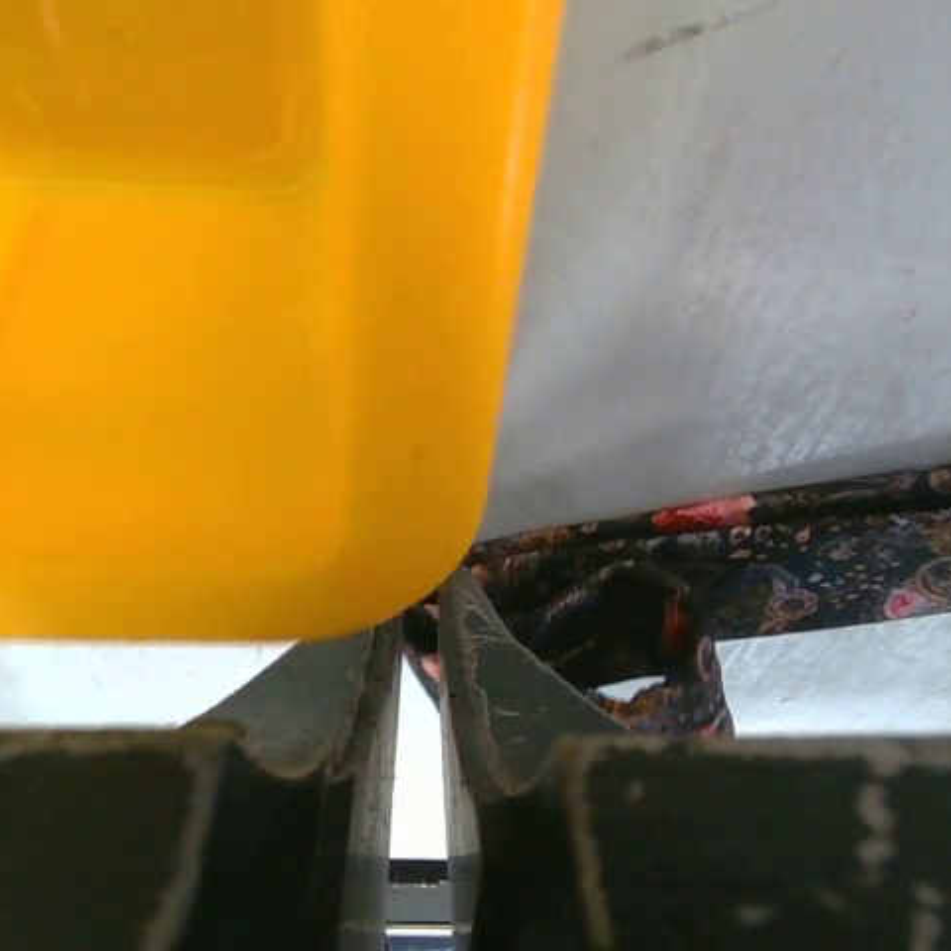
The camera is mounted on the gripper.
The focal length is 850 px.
the yellow tray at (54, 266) lateral offset from the gripper axis	left: 4.3 cm
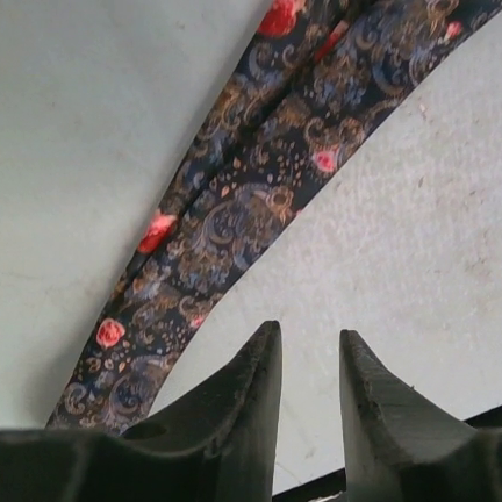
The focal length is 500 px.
the fabric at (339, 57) lateral offset from the gripper axis	right: 1.1 cm
